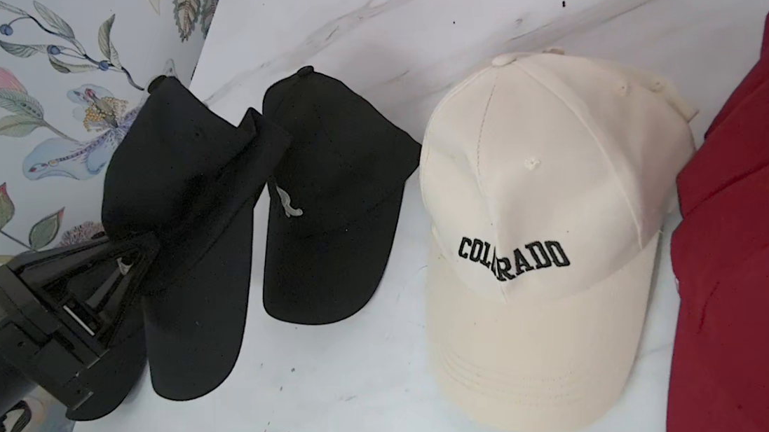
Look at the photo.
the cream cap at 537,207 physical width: 0.160 m
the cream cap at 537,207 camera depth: 0.275 m
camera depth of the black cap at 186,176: 0.309 m
